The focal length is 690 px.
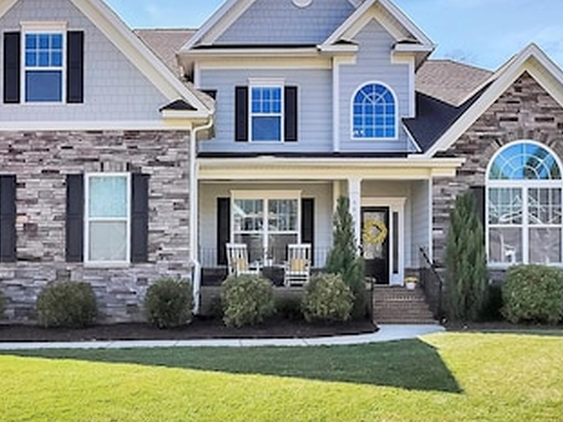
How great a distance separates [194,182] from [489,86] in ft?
24.1

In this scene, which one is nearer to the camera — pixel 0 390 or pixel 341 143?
pixel 0 390

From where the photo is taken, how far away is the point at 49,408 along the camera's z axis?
724 cm

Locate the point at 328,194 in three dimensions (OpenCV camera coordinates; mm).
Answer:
(1202, -452, 18177)

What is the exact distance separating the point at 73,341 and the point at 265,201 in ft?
23.4

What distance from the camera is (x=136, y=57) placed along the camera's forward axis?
556 inches

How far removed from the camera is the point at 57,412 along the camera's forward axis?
7108mm

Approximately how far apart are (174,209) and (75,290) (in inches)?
101

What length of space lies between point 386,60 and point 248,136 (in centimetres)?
407

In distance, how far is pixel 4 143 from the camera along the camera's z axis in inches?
557

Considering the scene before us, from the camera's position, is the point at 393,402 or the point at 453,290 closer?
the point at 393,402

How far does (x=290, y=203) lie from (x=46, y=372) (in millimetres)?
9932

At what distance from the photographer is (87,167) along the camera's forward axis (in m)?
14.2

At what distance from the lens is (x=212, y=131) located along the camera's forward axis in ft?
56.3

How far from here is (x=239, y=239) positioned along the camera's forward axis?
18.1 meters

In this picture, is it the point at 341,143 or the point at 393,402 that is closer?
the point at 393,402

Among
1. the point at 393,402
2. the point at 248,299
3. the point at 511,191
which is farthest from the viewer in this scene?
the point at 511,191

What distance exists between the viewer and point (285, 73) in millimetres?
17803

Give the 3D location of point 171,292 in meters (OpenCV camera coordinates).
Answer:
(-2.18, 1.58, 13.62)

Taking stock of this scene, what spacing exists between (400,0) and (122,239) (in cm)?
1103

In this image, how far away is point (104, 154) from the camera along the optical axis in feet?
46.7

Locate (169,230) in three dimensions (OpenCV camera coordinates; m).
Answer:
(-2.34, 0.40, 14.31)

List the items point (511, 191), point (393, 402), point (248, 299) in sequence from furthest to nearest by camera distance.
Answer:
1. point (511, 191)
2. point (248, 299)
3. point (393, 402)
